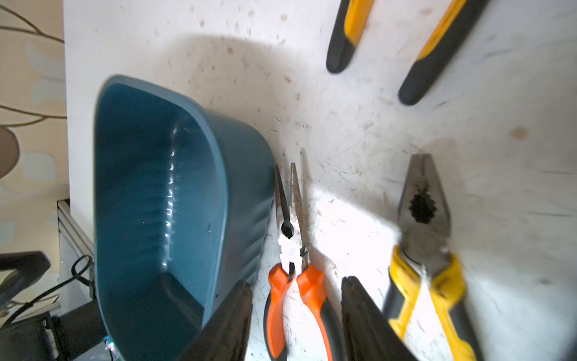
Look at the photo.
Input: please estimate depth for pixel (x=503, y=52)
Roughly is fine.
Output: 0.10 metres
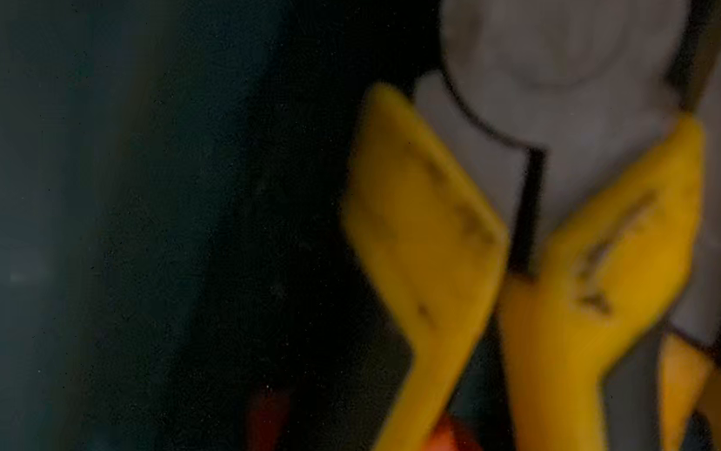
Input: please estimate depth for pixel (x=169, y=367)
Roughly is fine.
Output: 0.09 metres
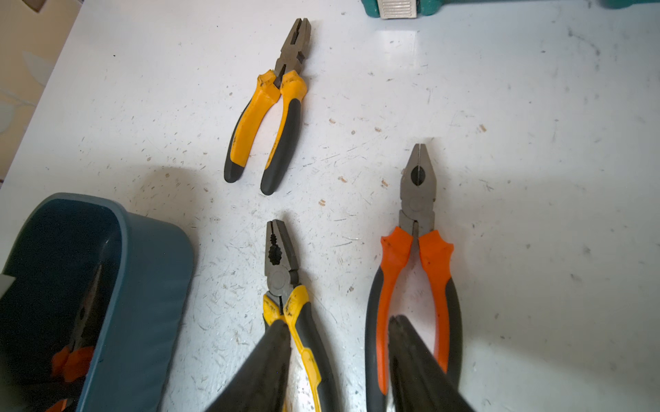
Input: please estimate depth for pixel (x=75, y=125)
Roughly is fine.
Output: 0.35 metres
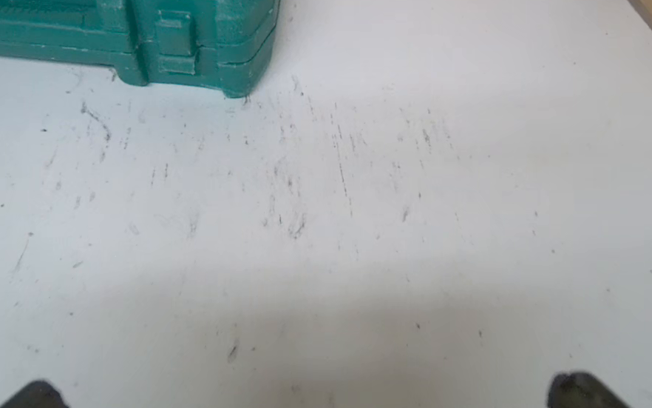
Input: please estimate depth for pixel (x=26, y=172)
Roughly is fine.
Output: 0.21 metres
